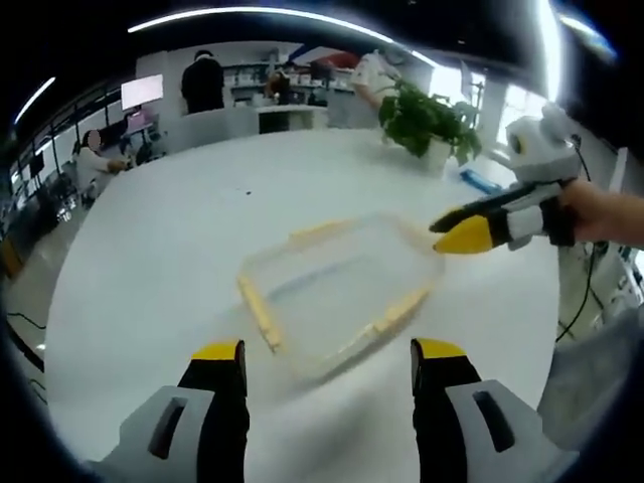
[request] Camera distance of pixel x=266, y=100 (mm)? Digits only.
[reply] 2761
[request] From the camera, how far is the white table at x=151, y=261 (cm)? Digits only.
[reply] 24
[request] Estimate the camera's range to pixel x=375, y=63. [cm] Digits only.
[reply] 103
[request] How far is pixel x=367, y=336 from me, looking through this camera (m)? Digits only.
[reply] 0.19
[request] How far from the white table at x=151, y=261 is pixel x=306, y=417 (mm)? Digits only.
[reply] 294
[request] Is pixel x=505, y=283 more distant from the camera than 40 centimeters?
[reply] No.
